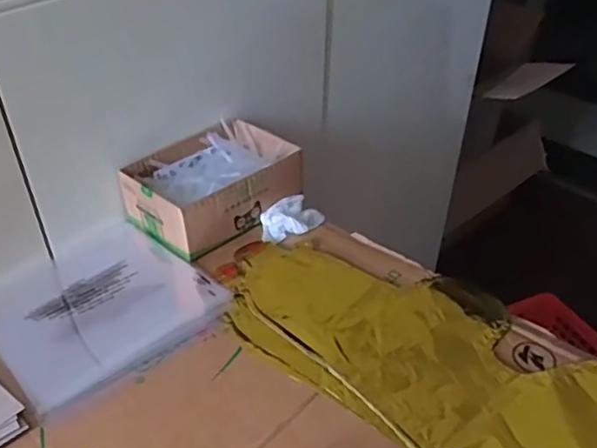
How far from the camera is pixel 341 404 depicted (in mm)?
512

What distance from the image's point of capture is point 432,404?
51.4 centimetres

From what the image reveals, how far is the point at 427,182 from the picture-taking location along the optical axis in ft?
4.95

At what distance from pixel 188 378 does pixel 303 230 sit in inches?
9.54

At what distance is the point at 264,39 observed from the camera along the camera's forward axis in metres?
0.86

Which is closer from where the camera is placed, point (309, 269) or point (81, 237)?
point (309, 269)

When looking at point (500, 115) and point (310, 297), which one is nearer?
point (310, 297)

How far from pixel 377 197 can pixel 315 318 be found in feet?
3.42

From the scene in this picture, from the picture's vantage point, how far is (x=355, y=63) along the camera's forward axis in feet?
4.96

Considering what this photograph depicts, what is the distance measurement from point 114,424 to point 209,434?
83 mm

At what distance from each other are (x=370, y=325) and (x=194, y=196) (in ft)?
0.83

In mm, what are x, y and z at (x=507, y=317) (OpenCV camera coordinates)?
(206, 94, 604)

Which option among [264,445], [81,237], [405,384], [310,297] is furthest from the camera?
[81,237]

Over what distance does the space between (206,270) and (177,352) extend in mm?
124

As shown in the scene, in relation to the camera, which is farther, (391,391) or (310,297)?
(310,297)

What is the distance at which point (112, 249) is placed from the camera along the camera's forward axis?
73.0 cm

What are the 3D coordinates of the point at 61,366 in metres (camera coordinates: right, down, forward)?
(-0.278, 0.168, 0.684)

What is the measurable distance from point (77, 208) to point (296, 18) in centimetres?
39.8

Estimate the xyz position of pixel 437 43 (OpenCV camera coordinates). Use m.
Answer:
(0.297, -0.385, 1.345)

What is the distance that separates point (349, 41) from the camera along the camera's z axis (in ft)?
4.90

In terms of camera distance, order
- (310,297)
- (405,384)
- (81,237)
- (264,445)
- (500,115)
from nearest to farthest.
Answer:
(264,445), (405,384), (310,297), (81,237), (500,115)

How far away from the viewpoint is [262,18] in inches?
33.21

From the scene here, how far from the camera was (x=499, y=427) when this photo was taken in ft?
1.63
